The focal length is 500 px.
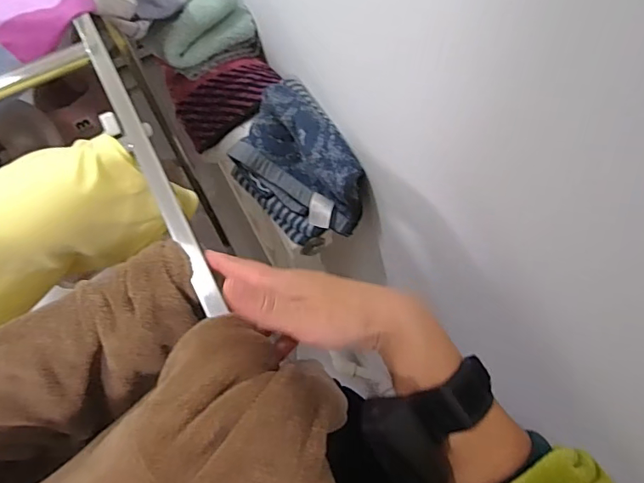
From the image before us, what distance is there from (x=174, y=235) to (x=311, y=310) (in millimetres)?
140

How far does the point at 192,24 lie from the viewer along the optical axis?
691mm

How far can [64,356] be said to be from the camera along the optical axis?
361 mm

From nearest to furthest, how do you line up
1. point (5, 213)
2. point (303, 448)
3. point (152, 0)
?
point (303, 448)
point (5, 213)
point (152, 0)

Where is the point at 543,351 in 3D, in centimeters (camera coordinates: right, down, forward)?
(22.8, 11.3, 51.4)

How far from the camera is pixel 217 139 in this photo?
0.72 m

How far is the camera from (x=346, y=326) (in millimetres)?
311

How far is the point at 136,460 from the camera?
0.31 metres

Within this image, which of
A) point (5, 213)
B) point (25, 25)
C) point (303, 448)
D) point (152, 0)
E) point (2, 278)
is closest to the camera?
point (303, 448)

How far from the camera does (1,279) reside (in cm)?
44.6

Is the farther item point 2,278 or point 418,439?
point 2,278

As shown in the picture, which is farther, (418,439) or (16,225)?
(16,225)

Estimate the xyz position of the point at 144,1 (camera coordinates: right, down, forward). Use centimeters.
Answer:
(-21.9, -29.6, 61.6)

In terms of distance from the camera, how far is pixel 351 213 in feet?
2.14

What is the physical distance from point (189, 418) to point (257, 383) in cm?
4.7

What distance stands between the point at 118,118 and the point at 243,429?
11.28 inches

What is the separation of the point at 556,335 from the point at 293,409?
0.31 meters

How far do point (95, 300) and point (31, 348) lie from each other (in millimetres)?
56

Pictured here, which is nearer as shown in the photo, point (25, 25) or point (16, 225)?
point (16, 225)

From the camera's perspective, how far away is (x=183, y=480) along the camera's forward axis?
300 millimetres

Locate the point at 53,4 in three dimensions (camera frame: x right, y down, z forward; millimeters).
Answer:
(-273, -241, 507)

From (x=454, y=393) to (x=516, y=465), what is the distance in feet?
0.20

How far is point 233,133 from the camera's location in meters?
0.71
